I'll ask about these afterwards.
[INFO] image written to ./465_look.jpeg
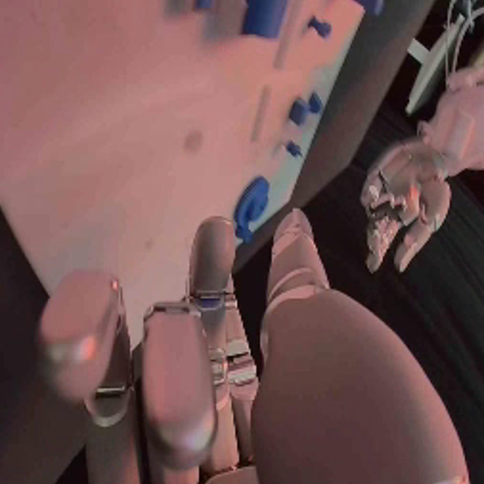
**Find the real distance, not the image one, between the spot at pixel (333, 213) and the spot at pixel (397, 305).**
41.9 centimeters

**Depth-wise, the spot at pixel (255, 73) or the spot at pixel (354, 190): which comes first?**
The spot at pixel (255, 73)

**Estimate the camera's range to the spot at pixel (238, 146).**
25.4 centimeters

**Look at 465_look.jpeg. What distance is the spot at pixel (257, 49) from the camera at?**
19.1 centimeters

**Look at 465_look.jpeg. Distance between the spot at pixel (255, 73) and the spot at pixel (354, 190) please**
117.2 centimeters

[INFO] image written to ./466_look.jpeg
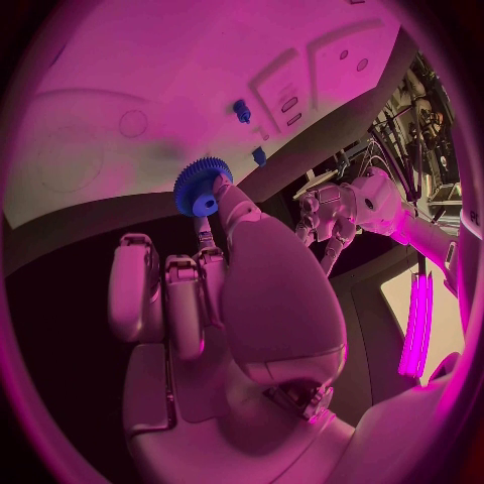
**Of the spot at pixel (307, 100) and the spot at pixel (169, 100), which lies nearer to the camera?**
The spot at pixel (169, 100)

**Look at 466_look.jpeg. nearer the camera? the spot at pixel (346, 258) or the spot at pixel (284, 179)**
The spot at pixel (284, 179)

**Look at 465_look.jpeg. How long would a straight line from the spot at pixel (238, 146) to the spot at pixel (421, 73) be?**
159.5 centimeters

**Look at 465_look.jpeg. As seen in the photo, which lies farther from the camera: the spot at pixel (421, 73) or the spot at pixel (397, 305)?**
The spot at pixel (421, 73)

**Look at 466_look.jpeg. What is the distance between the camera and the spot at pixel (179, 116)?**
9.6 centimeters

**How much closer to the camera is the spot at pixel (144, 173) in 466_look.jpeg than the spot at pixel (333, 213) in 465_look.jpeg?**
96.9 centimeters

